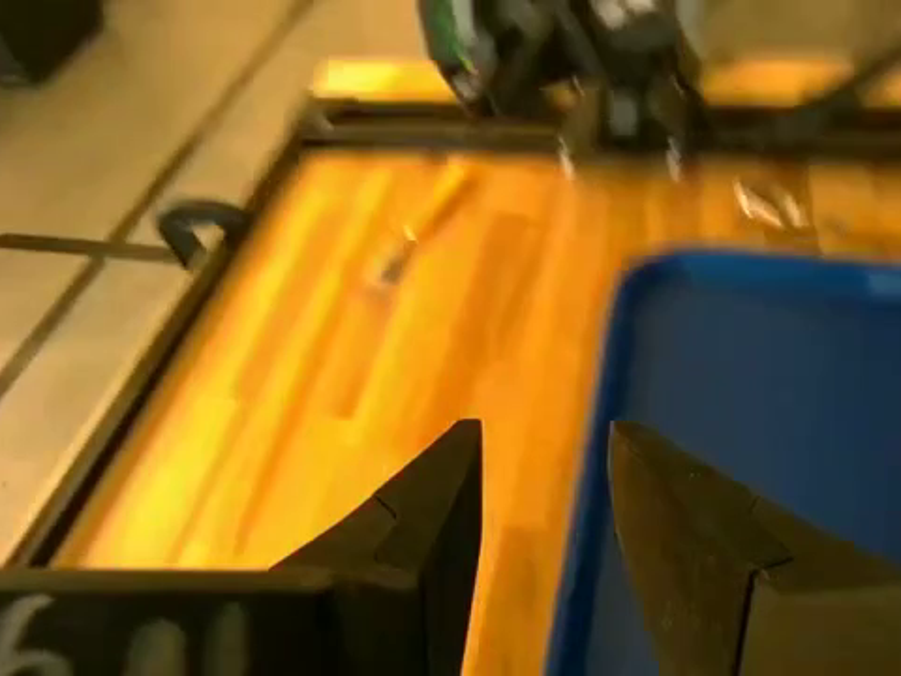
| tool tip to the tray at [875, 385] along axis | 30.5 centimetres. |
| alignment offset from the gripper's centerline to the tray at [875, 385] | 26.3 centimetres to the right / 12.3 centimetres down. |
